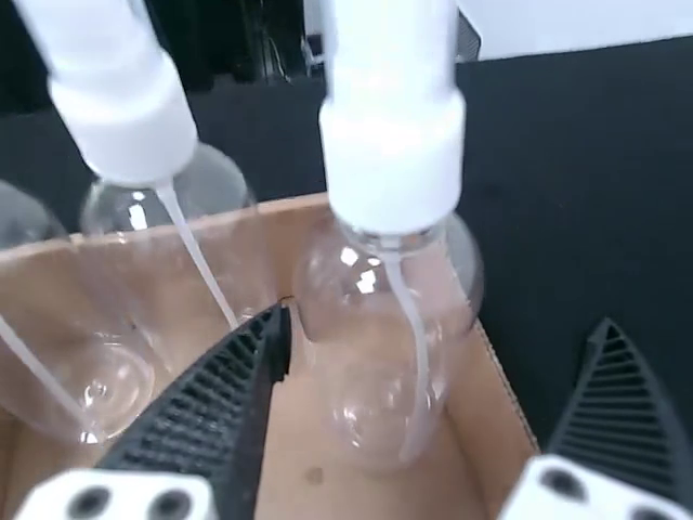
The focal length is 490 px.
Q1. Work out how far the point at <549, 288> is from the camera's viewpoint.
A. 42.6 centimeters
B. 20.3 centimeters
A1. B. 20.3 centimeters

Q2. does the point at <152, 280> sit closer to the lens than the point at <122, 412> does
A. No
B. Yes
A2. B. Yes

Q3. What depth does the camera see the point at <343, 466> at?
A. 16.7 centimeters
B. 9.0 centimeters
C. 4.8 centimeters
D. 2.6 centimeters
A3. A. 16.7 centimeters

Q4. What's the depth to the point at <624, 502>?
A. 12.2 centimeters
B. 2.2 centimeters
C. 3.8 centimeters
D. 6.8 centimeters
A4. D. 6.8 centimeters

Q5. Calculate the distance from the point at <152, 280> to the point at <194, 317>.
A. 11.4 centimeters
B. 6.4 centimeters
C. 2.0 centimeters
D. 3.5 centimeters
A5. C. 2.0 centimeters

